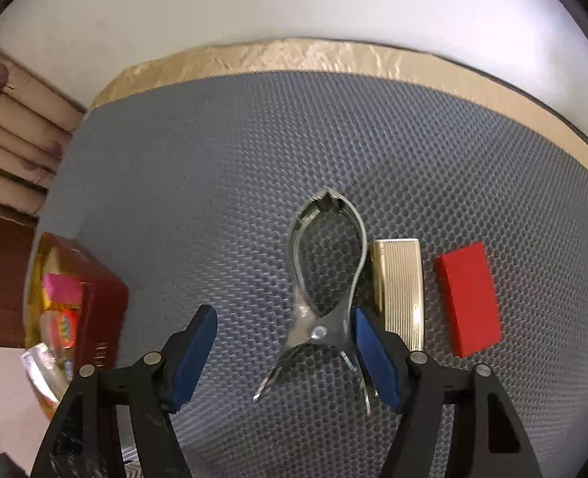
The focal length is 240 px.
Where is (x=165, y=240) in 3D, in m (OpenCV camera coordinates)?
(-0.100, 0.001, 0.172)

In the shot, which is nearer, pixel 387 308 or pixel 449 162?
pixel 387 308

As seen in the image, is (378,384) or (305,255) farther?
(305,255)

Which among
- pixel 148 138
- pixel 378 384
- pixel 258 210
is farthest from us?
pixel 148 138

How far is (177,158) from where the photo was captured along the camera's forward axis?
18.9cm

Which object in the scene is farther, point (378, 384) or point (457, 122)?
point (457, 122)

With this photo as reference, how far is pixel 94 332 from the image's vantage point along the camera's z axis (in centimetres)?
13.8

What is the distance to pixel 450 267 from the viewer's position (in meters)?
0.108

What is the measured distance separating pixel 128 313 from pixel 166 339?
53 millimetres

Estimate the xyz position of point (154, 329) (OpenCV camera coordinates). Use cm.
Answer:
(-10.9, 7.0, 15.8)

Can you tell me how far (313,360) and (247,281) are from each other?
0.062m

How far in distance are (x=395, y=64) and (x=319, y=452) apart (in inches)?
11.62

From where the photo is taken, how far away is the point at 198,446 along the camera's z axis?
0.127 m

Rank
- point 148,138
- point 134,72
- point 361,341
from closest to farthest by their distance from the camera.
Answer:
1. point 361,341
2. point 148,138
3. point 134,72

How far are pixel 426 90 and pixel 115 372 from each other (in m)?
0.249

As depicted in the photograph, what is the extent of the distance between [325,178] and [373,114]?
0.062 m

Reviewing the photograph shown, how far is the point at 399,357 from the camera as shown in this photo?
7.2 cm

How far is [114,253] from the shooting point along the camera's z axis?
19.0cm

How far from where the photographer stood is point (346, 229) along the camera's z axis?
5.39 inches

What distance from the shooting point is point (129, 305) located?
0.560 feet

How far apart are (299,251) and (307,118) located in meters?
0.098

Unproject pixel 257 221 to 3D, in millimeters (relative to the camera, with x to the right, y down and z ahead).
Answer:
(-23, -11, 153)

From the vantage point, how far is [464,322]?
97 millimetres
